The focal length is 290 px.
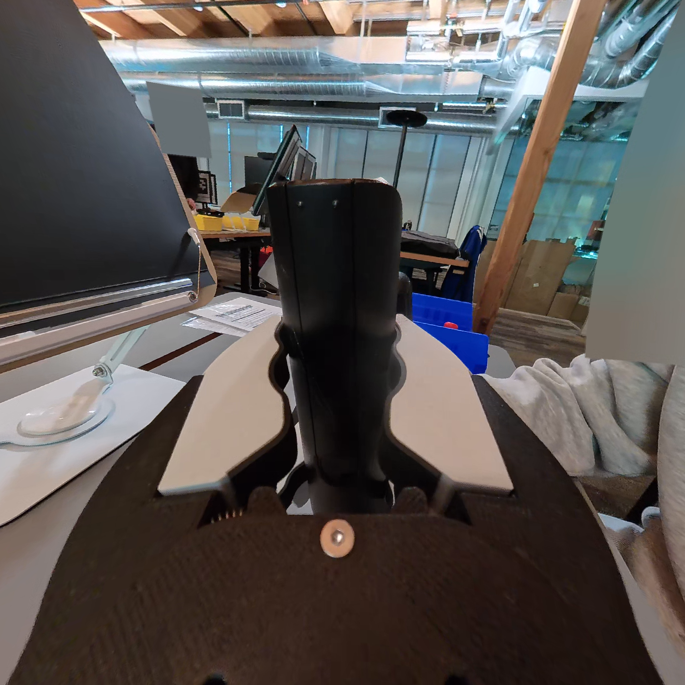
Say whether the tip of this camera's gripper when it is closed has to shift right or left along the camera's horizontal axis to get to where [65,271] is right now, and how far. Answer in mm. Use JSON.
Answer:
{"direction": "left", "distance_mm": 219}

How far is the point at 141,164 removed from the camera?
309 mm

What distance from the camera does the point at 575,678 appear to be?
3.7cm

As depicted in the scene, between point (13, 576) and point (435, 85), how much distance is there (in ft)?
19.114

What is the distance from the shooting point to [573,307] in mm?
3844

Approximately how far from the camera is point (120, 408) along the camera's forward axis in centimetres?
34.1

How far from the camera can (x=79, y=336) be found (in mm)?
220

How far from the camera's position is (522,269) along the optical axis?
3.895 metres

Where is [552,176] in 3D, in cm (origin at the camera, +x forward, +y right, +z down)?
(460.2, 335.6, -266.5)

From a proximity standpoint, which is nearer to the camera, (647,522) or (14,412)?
(14,412)

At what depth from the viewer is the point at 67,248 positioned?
0.234 meters

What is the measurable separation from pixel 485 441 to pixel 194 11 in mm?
6532

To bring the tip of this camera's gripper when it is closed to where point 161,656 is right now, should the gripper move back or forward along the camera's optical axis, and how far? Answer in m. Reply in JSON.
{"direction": "back", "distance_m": 0.106}

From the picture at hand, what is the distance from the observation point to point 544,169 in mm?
2277

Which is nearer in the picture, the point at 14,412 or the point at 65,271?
the point at 65,271

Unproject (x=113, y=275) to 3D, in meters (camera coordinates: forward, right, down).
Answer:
(0.262, -0.209, -0.061)

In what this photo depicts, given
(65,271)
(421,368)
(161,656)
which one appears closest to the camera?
(161,656)

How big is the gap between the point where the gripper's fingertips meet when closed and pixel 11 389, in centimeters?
46.2

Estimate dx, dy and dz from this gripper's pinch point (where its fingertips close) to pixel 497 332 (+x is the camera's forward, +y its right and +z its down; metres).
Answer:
(3.030, 1.718, -0.103)

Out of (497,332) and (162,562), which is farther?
(497,332)

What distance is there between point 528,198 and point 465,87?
305.6 centimetres

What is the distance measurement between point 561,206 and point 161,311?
605.1cm

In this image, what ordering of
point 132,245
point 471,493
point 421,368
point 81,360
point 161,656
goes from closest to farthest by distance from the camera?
point 161,656 → point 471,493 → point 421,368 → point 132,245 → point 81,360

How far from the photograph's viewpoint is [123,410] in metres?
0.340

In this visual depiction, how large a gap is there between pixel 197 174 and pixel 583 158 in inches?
217.54

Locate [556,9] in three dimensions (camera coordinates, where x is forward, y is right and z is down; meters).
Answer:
(2.782, 2.074, -3.223)

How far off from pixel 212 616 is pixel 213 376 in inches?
2.46
